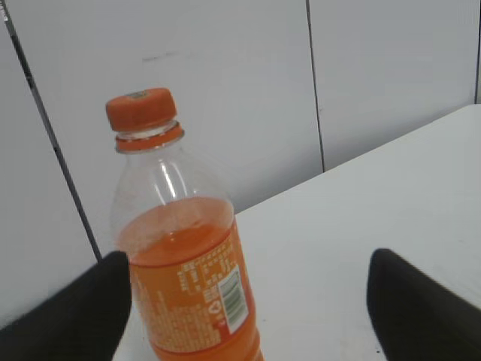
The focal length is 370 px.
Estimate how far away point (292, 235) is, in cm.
43.1
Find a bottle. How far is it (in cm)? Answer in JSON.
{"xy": [173, 221], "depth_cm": 16.5}
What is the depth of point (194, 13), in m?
0.453
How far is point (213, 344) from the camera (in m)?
0.182
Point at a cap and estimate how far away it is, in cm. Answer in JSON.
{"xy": [146, 109], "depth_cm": 15.6}
